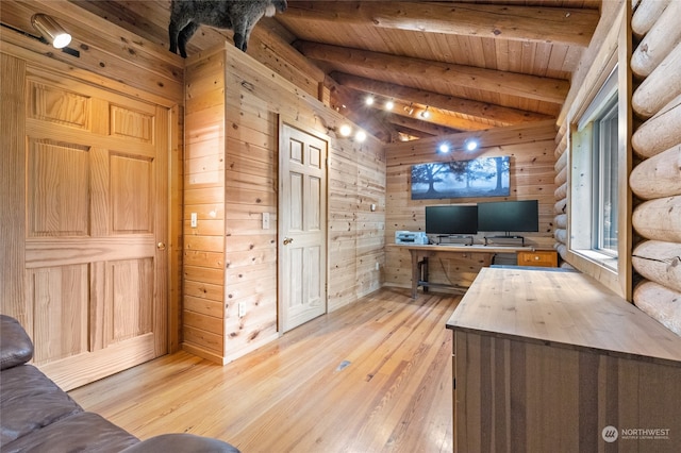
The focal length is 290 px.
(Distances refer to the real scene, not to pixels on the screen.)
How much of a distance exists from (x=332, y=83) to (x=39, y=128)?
366 cm

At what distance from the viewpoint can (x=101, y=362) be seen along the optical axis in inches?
84.7

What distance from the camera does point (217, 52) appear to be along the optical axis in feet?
7.93

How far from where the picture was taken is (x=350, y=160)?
13.9 ft

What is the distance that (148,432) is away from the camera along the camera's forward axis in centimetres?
160

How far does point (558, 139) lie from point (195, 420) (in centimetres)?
475

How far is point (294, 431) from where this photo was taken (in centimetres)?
163

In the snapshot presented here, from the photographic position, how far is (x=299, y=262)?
10.8ft

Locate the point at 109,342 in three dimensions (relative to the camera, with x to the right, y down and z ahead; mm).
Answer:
(-1729, 871, 2201)

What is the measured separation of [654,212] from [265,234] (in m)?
2.58

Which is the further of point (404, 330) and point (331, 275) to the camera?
point (331, 275)

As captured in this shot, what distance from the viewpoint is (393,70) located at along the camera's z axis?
3.64 metres

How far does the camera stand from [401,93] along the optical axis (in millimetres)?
4250

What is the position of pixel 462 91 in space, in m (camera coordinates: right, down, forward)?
(1.68, -1.86, 4.07)

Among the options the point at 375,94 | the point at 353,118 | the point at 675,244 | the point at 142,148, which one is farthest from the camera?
the point at 353,118

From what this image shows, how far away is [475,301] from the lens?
4.73ft

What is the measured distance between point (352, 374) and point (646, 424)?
66.0 inches

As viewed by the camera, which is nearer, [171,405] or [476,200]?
[171,405]

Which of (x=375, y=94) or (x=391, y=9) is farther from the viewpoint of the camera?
(x=375, y=94)

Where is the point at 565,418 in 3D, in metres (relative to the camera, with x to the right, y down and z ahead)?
(0.73, 0.62, 0.95)

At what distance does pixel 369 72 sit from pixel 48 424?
445 centimetres

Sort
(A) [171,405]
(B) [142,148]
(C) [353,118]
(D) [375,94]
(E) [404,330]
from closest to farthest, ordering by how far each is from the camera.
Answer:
(A) [171,405], (B) [142,148], (E) [404,330], (D) [375,94], (C) [353,118]

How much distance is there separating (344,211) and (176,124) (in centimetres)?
223
